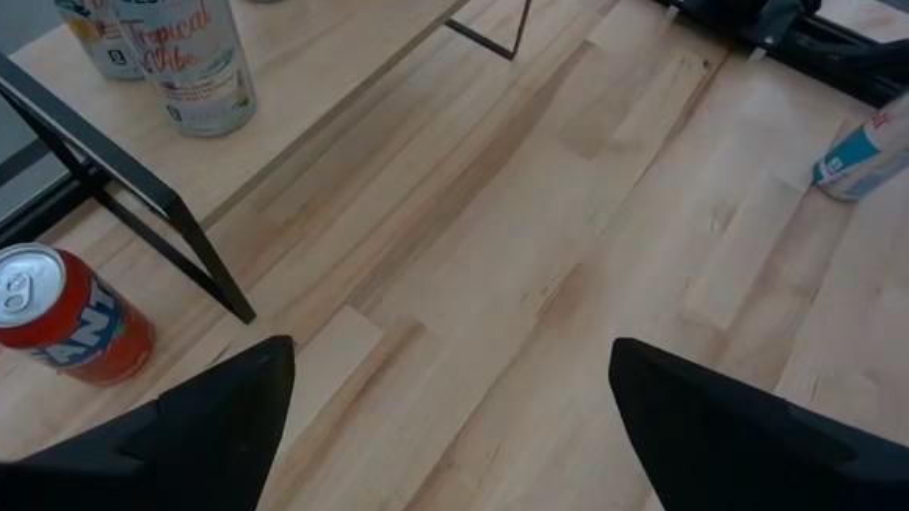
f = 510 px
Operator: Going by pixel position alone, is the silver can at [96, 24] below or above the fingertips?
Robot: The silver can at [96, 24] appears above the fingertips in the picture.
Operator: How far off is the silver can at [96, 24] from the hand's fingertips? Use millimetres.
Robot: I'd put it at 310 mm.
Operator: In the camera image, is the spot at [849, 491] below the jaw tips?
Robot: Yes.
